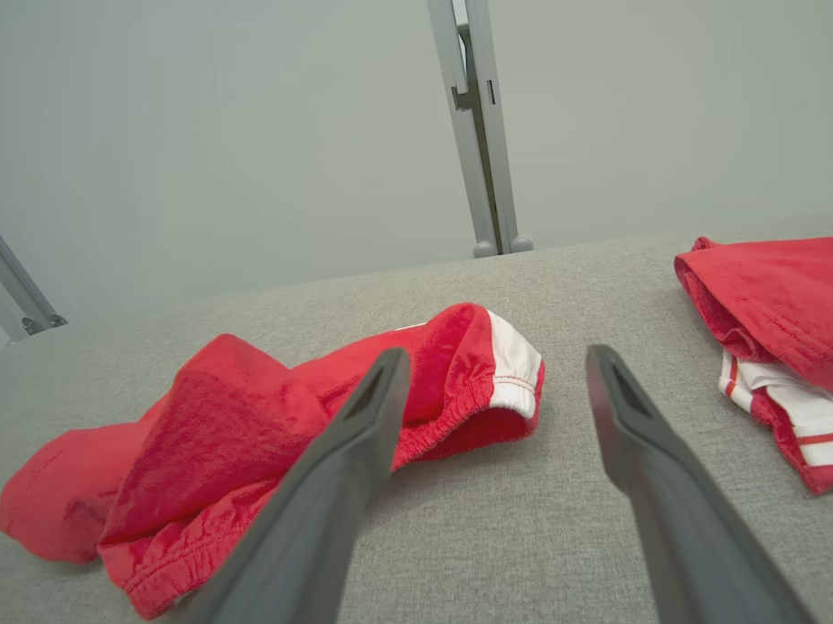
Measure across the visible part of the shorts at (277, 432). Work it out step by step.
Actual size ≈ 26.2 cm
Endpoints: (32, 552), (506, 321)
Size in pixels = √((506 - 32)² + (552 - 321)²) = 527 px
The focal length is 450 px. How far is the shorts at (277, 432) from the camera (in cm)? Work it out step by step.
Depth = focal length × actual size / size in pixels = 450 × 26.2 / 527 = 22.4 cm
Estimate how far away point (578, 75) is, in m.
0.684
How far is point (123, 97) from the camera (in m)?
0.734
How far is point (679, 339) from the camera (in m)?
0.285
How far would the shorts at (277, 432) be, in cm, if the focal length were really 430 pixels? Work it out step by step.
Depth = focal length × actual size / size in pixels = 430 × 26.2 / 527 = 21.4 cm
